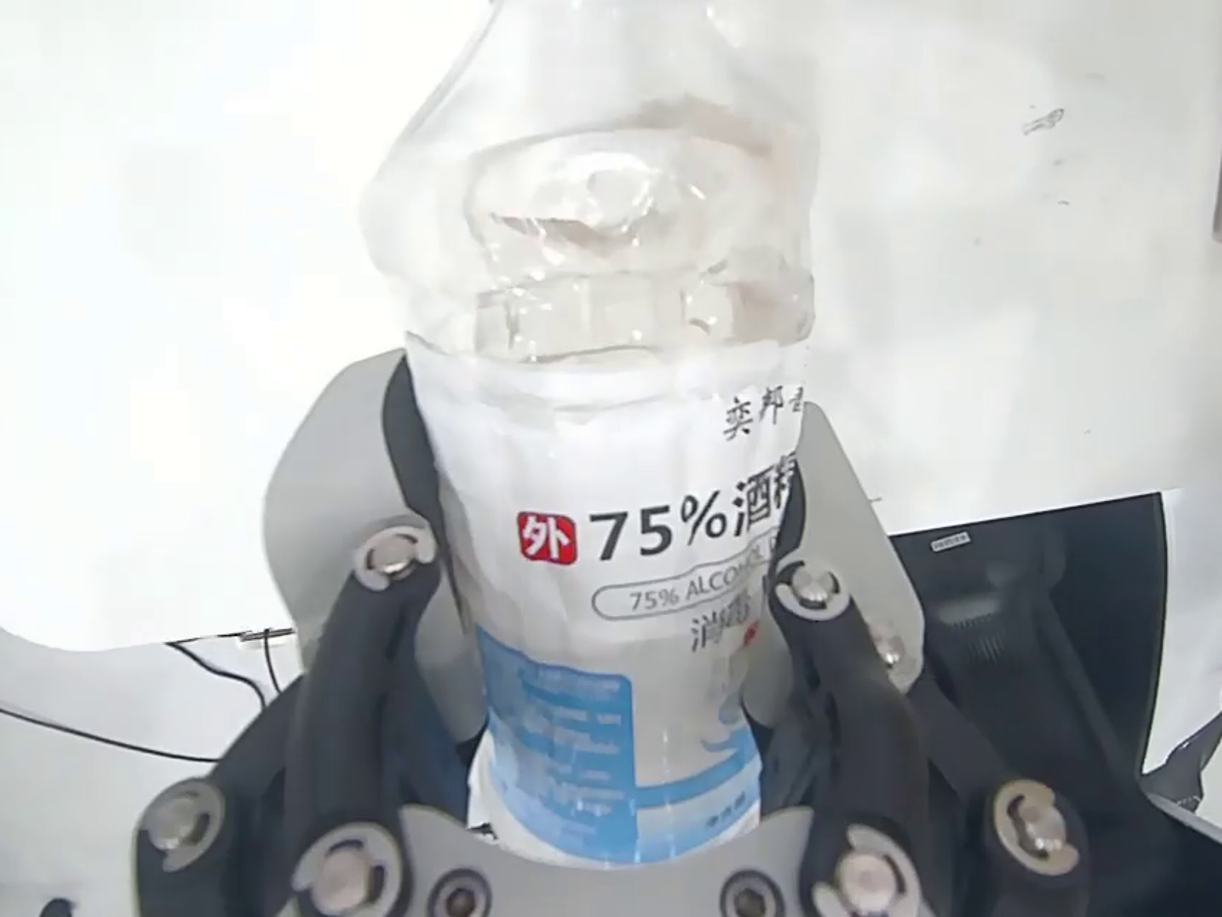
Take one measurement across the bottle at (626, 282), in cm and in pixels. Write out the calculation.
Actual span: about 5.5 cm
Edge pixels: (392, 282), (811, 282)
Span in the image = 811 - 392 = 419 px
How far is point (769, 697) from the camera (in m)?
0.100
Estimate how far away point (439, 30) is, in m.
0.193
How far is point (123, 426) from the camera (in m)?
0.242
